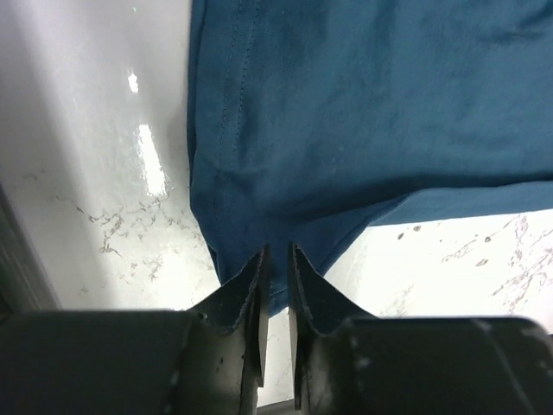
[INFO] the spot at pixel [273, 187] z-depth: 0.171 m
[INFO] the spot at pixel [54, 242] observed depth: 0.158 m
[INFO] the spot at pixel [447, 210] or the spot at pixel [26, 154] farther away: the spot at pixel [447, 210]
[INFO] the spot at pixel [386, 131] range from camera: 0.171 m
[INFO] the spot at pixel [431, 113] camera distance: 0.172 m
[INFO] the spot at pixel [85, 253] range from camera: 0.166 m
